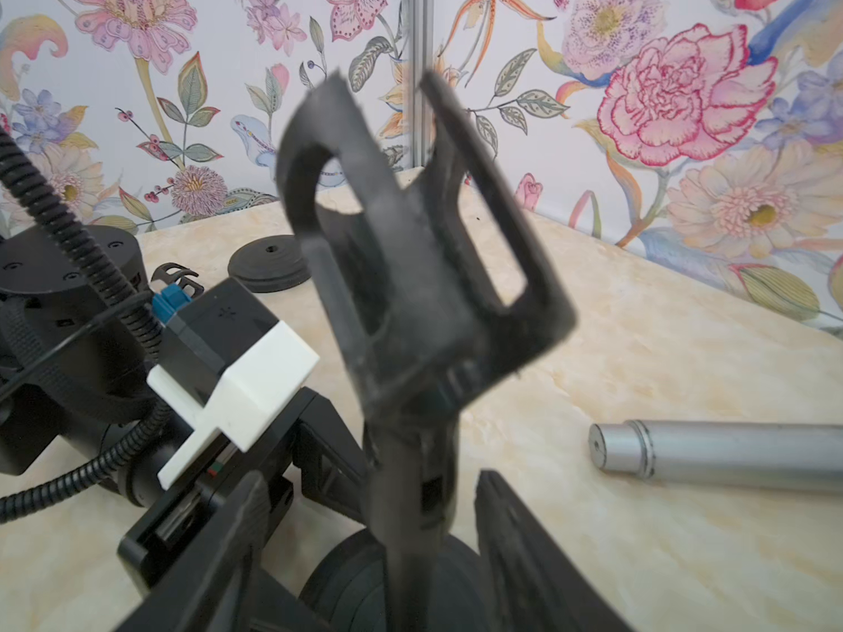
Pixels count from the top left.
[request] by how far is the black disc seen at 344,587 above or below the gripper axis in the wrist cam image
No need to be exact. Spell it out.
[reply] Down: eleven centimetres
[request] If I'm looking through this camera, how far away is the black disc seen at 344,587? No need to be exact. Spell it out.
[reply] Seventeen centimetres
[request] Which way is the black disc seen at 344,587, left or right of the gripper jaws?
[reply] Left
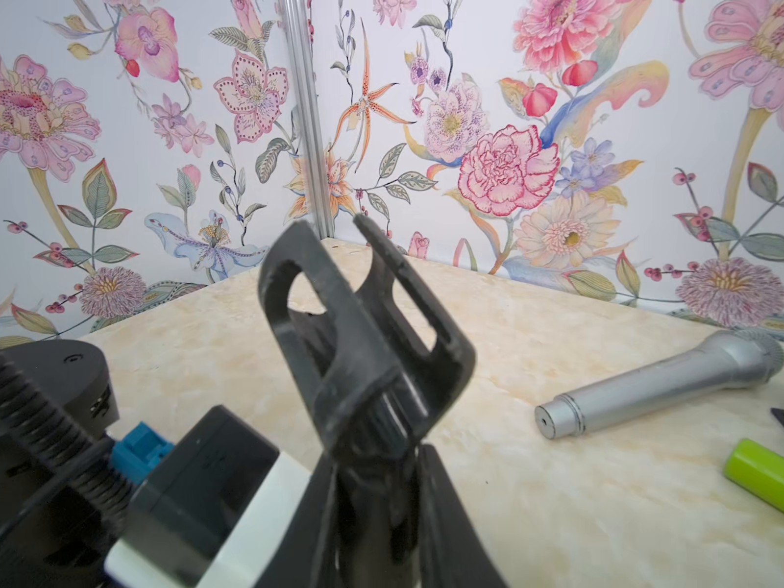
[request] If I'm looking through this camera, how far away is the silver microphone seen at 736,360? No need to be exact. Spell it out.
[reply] Twenty-nine centimetres
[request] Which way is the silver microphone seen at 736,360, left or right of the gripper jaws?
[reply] Right
